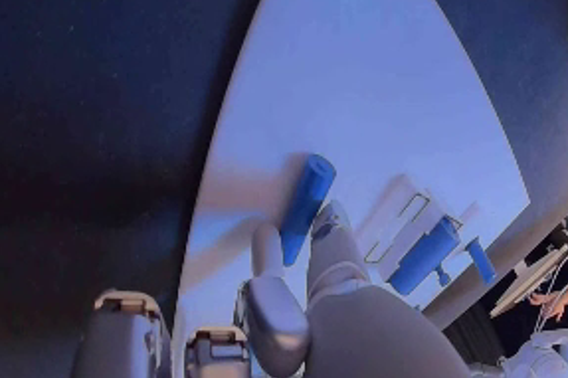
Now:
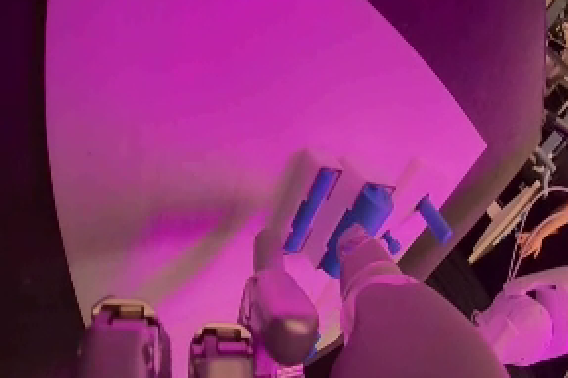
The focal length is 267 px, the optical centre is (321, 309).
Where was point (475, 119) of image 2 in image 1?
[526, 177]
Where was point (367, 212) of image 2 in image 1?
[439, 240]
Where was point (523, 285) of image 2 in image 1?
[549, 339]
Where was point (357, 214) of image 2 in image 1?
[430, 240]
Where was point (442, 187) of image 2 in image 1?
[487, 234]
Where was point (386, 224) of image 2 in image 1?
[447, 256]
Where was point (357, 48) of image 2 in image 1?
[459, 101]
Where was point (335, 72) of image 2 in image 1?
[440, 116]
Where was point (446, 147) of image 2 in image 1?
[499, 197]
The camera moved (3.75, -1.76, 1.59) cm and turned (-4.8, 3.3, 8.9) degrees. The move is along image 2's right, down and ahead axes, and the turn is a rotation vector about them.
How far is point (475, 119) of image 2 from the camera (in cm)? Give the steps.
In image 1: (526, 177)
Lens distortion: too large to triangulate
Depth by eye ≈ 21.6 cm
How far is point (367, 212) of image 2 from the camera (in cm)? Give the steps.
In image 1: (439, 240)
Lens distortion: too large to triangulate
Depth by eye ≈ 15.7 cm
